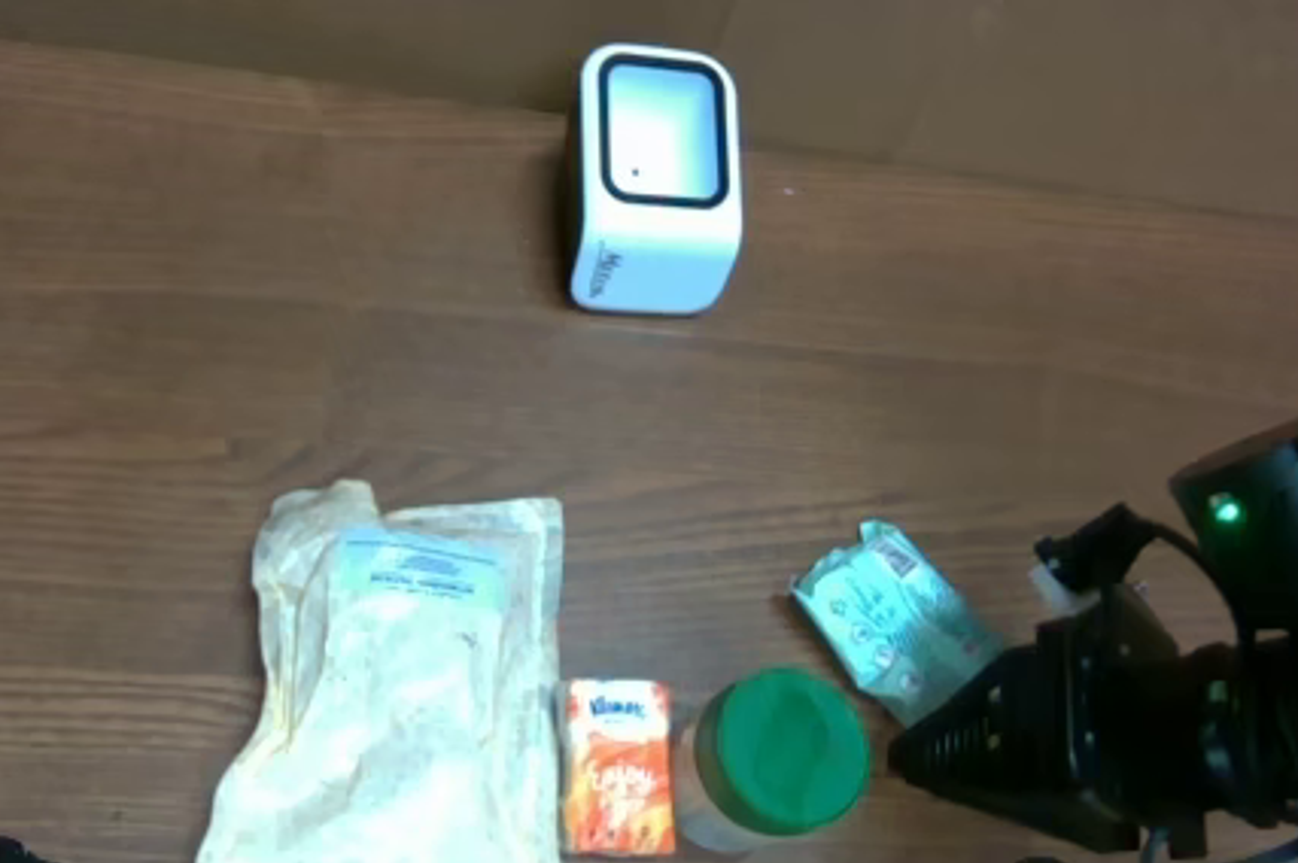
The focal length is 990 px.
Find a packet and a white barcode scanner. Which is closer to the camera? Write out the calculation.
Packet: at (615, 712), depth ≈ 44.1 cm
White barcode scanner: at (655, 126), depth ≈ 52.8 cm
Compare the depths: 44.1 < 52.8
Closer: packet
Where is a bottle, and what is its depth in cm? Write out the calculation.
Pixel: (770, 755)
Edge pixels: (676, 788), (861, 727)
Span in the image = √((861 - 676)² + (788 - 727)²) = 195 px
Actual span ≈ 8.0 cm
Depth = focal length × actual span / span in the image = 990 × 8.0 / 195 = 40.6 cm
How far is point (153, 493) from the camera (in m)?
0.474
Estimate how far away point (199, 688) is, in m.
0.442
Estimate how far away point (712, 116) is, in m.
0.534
